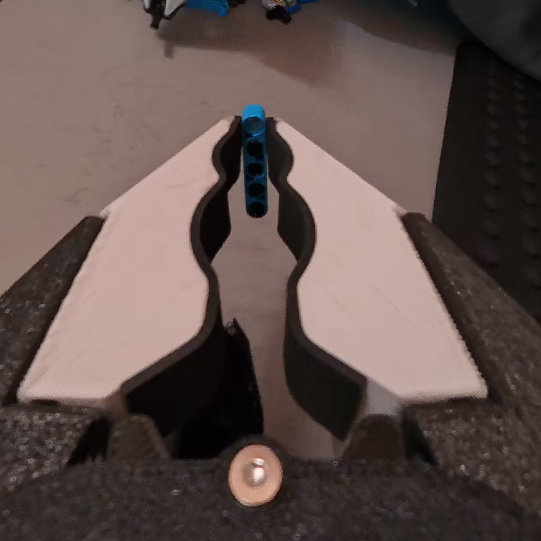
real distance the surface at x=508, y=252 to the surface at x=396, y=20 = 281 millimeters
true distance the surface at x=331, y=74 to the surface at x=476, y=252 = 170 millimeters
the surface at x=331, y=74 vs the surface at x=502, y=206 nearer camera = the surface at x=502, y=206
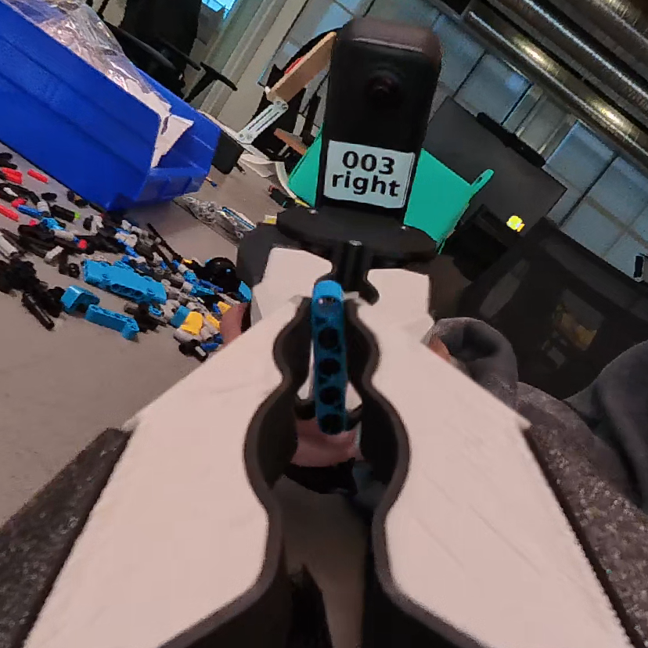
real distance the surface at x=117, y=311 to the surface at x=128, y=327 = 34 millimeters
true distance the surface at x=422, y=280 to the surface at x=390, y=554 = 185 millimeters
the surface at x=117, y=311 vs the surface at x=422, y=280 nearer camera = the surface at x=422, y=280
